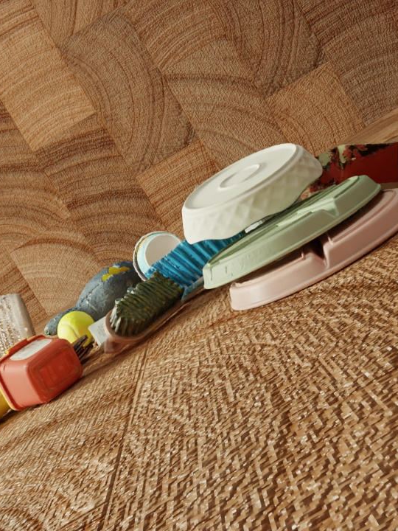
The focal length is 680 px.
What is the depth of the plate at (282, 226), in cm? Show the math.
Opposite edges: (203, 282), (372, 180)
True span parallel to the image plane ≈ 22.7 cm
Span in pixels = √((372 - 203)² + (282 - 180)²) = 197 px
Depth = focal length · true span / span in pixels = 680 · 22.7 / 197 = 78.4 cm
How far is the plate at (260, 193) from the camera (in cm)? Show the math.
Opposite edges: (182, 228), (317, 159)
True span parallel to the image plane ≈ 20.2 cm
Span in pixels = √((317 - 182)² + (228 - 159)²) = 152 px
Depth = focal length · true span / span in pixels = 680 · 20.2 / 152 = 90.4 cm
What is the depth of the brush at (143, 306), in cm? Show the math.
Opposite edges: (103, 347), (179, 284)
True span parallel to the image plane ≈ 13.5 cm
Span in pixels = √((179 - 103)² + (347 - 284)²) = 99 px
Depth = focal length · true span / span in pixels = 680 · 13.5 / 99 = 92.7 cm
